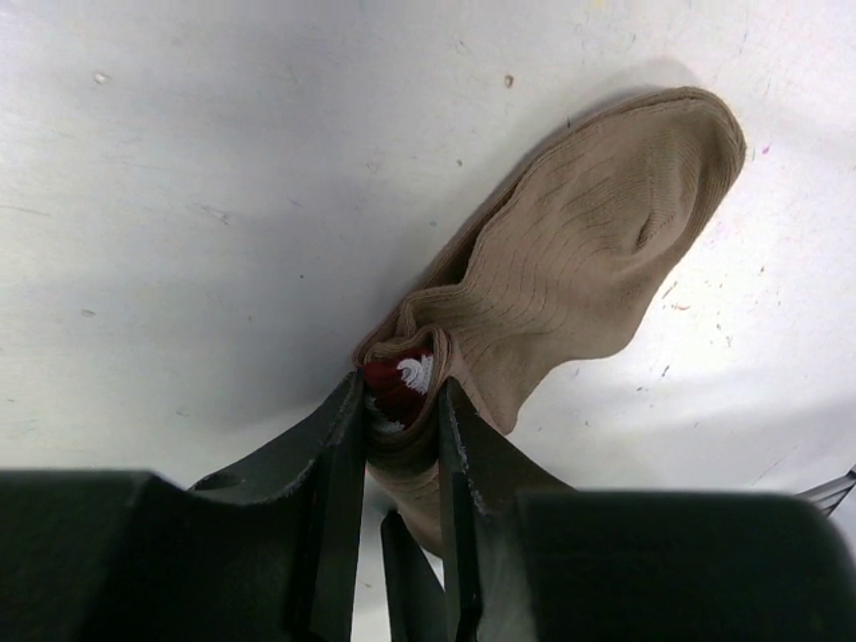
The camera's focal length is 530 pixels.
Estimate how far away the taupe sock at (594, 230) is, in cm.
15.2
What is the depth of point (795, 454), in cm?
43.0
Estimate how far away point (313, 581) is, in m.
0.079
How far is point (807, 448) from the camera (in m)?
0.440
